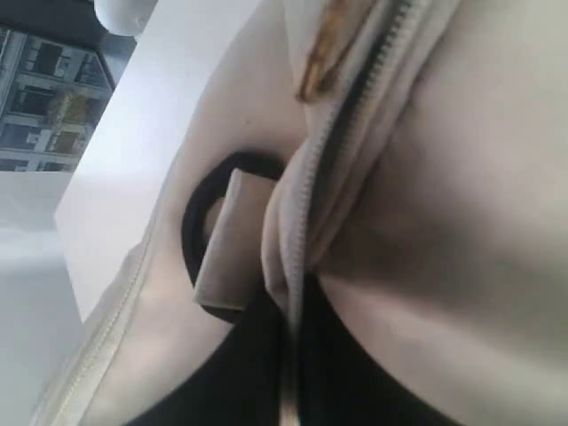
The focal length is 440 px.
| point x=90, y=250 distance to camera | 57cm |
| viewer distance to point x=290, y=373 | 10cm |
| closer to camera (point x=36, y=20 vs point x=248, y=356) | point x=248, y=356 |
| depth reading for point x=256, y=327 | 9cm |
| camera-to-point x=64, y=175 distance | 72cm |
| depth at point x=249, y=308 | 10cm |
